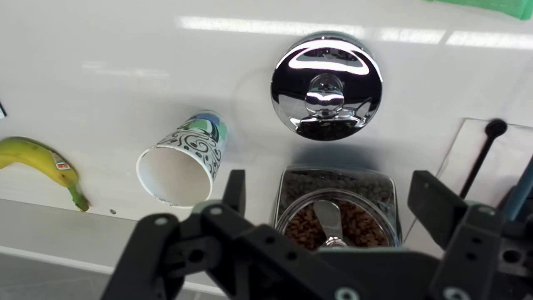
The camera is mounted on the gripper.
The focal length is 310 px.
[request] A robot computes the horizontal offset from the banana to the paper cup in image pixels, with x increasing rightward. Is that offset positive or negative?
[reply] positive
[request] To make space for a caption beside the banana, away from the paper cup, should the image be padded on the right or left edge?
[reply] left
